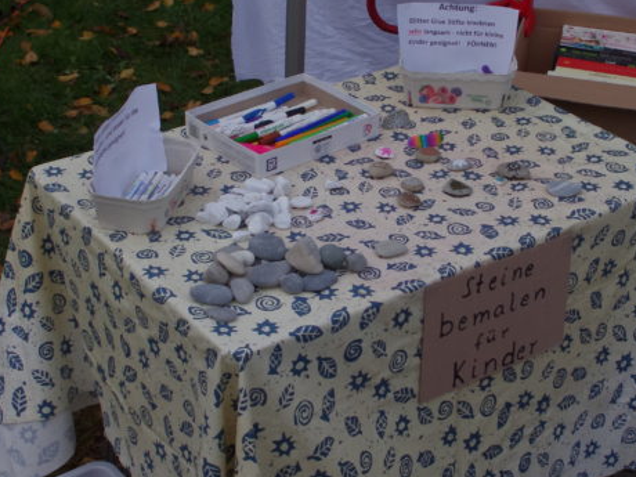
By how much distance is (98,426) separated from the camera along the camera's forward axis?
2951mm

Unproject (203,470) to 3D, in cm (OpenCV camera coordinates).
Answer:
(-17, 35, 178)

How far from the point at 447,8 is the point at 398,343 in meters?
0.83

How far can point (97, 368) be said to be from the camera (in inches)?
86.3

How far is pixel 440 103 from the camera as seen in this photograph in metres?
2.47

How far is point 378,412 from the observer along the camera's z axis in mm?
1925

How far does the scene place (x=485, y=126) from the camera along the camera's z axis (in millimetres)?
2396

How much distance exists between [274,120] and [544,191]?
55 cm

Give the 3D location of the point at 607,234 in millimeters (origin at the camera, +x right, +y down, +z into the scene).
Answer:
(536, -7, 2128)

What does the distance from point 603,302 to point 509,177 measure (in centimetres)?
31

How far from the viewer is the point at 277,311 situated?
178cm

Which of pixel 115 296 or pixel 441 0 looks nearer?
pixel 115 296

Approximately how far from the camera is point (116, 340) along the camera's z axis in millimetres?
2047

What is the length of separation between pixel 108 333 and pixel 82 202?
9.2 inches

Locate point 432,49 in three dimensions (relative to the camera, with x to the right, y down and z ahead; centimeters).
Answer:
(24, -40, 241)

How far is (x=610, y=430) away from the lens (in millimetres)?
2440

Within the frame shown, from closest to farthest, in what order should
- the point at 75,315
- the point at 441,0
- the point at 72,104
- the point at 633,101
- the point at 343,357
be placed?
the point at 343,357, the point at 75,315, the point at 633,101, the point at 441,0, the point at 72,104

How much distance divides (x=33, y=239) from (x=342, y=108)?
666 mm

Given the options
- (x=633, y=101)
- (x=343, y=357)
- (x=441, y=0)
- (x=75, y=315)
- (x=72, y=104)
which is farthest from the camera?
(x=72, y=104)

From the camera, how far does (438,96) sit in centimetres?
246

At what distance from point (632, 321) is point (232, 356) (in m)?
1.00

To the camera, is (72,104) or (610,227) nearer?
(610,227)

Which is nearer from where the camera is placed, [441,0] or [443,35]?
[443,35]
